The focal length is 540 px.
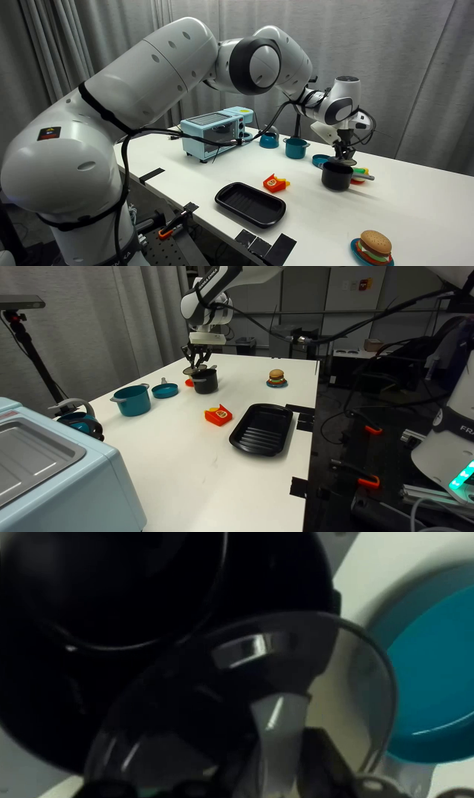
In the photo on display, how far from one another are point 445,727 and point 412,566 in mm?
108

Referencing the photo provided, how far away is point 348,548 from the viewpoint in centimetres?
17.5

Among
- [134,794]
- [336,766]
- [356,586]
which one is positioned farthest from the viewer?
[356,586]

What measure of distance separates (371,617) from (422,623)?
0.03 meters

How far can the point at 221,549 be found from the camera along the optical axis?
0.23 metres

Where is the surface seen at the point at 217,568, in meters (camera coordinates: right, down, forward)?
(-0.009, -0.042, 0.239)

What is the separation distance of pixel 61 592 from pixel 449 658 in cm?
20.8

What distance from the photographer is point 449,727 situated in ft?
1.10

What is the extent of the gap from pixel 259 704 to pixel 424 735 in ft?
0.68

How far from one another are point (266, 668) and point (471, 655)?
20.0 centimetres

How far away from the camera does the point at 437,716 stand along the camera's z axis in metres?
0.33

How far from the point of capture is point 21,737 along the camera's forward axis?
168mm

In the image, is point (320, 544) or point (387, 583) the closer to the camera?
point (320, 544)

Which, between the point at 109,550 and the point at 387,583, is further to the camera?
the point at 387,583

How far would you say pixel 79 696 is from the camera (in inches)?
8.61

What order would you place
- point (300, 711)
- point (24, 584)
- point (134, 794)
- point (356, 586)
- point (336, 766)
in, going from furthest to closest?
point (356, 586)
point (24, 584)
point (300, 711)
point (336, 766)
point (134, 794)

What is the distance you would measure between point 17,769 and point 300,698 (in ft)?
0.35

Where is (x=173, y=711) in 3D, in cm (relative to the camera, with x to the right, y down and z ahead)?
(-1.8, 1.3, 15.0)

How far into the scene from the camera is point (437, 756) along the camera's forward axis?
325mm

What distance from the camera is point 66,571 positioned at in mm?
225

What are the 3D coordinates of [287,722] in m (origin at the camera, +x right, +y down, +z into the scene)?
(0.014, 0.017, 0.159)

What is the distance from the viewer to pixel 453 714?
33.4cm

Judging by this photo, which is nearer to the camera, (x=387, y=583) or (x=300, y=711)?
(x=300, y=711)
